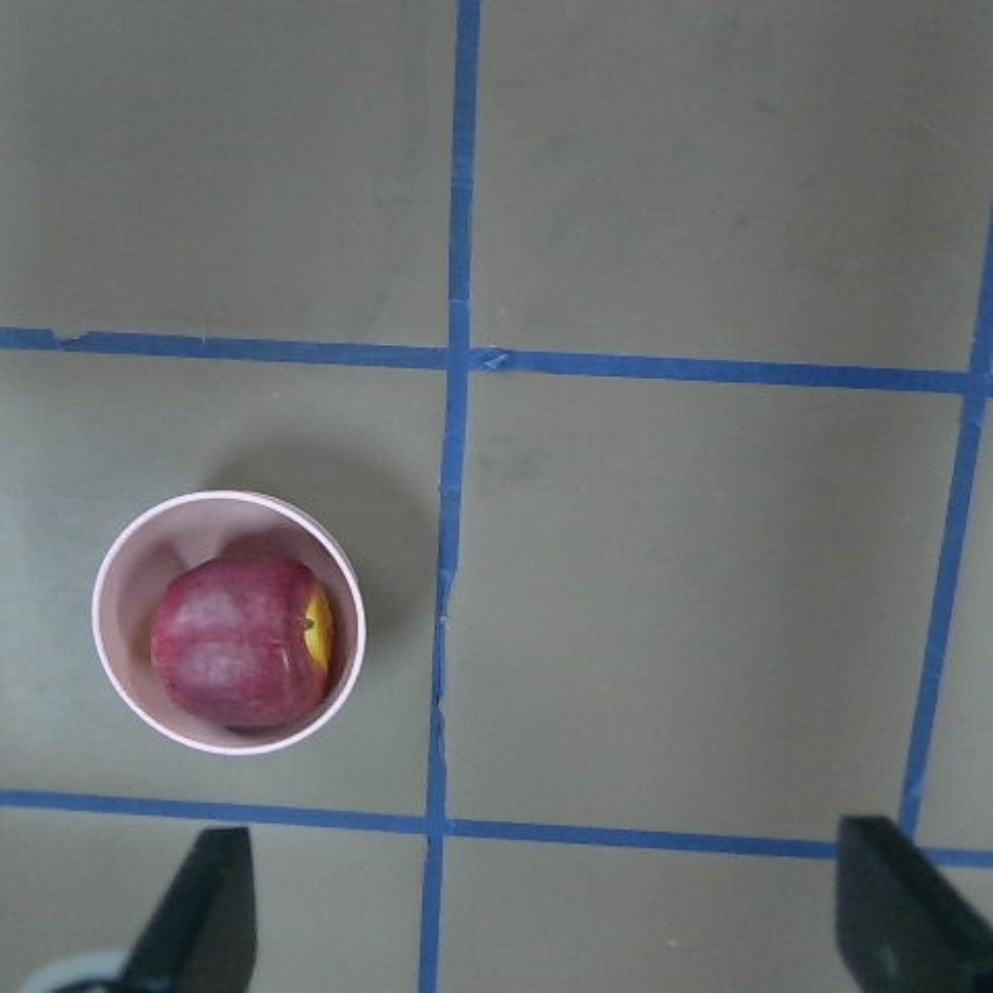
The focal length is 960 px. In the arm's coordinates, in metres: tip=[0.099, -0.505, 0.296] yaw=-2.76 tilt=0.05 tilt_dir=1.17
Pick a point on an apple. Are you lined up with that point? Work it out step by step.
Apple: at (245, 625)
Going straight down, the gripper lands at: (519, 534)
Error right in the image ~ -0.116 m
Error up in the image ~ -0.027 m
Image right, in the arm's axes = (cos(yaw), sin(yaw)) = (cos(-2.76), sin(-2.76)) = (-0.928, -0.372)
Image up, in the arm's axes = (-sin(yaw), cos(yaw)) = (0.372, -0.928)
Move = error right * image right + error up * image up = -0.116 * (-0.928, -0.372) + (-0.027) * (0.372, -0.928) = (0.098, 0.068) m
Goal = tip + move = (0.099, -0.505) + (0.098, 0.068) = (0.197, -0.437) m
Length of the move = sqrt(0.098**2 + 0.068**2) = 0.119 m
Lined up (within 0.02 m)? 0.119 >= 0.02, so no
